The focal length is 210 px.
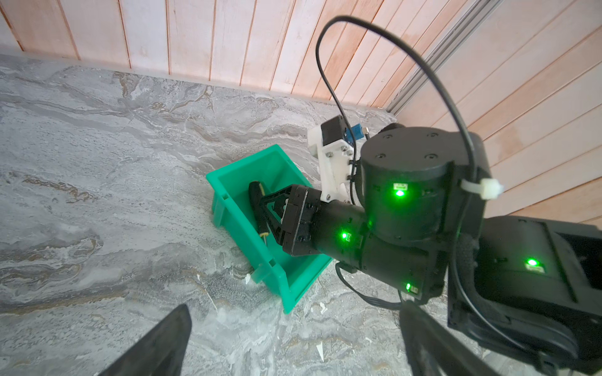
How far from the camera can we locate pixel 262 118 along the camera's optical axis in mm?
451

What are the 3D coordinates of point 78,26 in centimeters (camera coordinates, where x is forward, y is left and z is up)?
(33.3, 34.4, 24.6)

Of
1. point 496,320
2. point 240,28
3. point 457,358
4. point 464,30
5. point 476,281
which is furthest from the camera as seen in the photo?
point 464,30

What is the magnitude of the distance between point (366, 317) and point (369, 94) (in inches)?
24.38

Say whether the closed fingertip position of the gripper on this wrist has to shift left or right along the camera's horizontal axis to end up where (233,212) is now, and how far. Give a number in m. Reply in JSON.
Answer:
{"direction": "left", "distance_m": 0.071}

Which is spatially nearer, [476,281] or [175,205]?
[476,281]

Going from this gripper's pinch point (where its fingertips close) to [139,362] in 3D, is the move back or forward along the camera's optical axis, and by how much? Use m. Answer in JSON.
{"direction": "back", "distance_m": 0.031}

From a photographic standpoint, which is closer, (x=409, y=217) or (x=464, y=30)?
(x=409, y=217)

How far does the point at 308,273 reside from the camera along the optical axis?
0.928 feet

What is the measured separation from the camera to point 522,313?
0.122 metres

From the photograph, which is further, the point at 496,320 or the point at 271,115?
the point at 271,115

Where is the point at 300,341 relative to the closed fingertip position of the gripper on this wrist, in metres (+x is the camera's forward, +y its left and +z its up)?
(0.182, -0.007, -0.132)

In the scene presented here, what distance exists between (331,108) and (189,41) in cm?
35.7

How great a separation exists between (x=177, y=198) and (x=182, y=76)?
0.288m

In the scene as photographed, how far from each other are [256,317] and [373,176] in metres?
0.231

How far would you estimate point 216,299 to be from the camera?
261mm

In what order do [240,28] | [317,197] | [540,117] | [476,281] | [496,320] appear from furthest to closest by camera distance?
[540,117] > [240,28] > [317,197] > [476,281] > [496,320]

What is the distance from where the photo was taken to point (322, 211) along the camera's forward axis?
0.217 m

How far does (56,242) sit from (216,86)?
0.346 metres

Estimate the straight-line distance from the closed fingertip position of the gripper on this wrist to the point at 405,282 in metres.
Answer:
0.104

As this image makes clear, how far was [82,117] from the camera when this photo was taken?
0.301 metres

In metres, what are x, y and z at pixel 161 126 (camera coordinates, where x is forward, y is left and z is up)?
(0.345, 0.220, 0.101)

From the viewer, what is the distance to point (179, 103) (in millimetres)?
382

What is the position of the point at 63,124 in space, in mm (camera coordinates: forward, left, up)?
(287, 317, 87)

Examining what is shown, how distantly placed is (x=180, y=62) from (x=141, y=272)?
0.382m

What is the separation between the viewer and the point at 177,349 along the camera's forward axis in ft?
0.268

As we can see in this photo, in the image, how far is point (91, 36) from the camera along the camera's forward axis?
1.141ft
